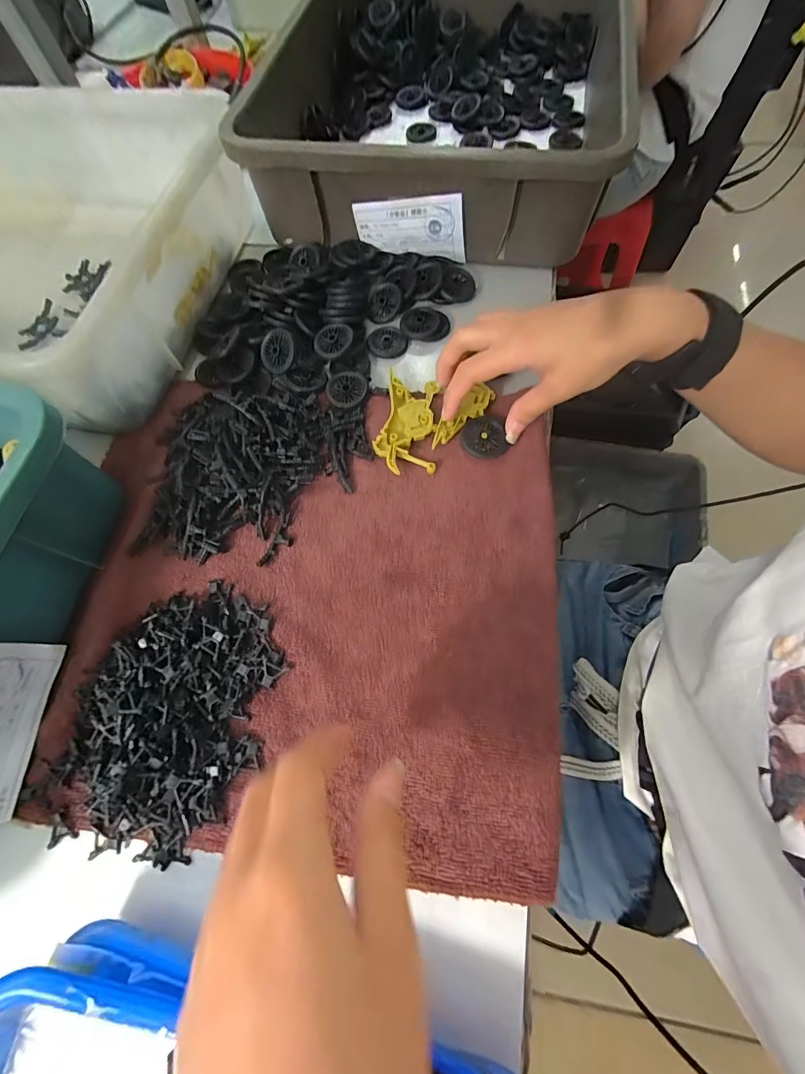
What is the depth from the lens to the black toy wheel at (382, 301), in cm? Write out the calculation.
Edges: (384, 282), (384, 324)
Physical size across the view: about 4.2 cm
Size in pixels = 324 - 282 = 42 px
Focal length: about 390 px
Depth = focal length * physical size / size in pixels = 390 * 4.2 / 42 = 39.0 cm
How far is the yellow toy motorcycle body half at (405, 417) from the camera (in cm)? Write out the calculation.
Edges: (399, 379), (397, 475)
Physical size across the view: about 8.2 cm
Size in pixels = sqrt((399 - 397)^2 + (475 - 379)^2) = 96 px
Depth = focal length * physical size / size in pixels = 390 * 8.2 / 96 = 33.3 cm
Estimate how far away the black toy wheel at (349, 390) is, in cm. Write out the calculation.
Edges: (325, 390), (368, 390)
Physical size across the view: about 3.8 cm
Size in pixels = 368 - 325 = 43 px
Depth = focal length * physical size / size in pixels = 390 * 3.8 / 43 = 34.5 cm
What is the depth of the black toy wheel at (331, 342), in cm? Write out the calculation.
Edges: (313, 341), (353, 341)
Physical size across the view: about 3.6 cm
Size in pixels = 353 - 313 = 40 px
Depth = focal length * physical size / size in pixels = 390 * 3.6 / 40 = 35.1 cm
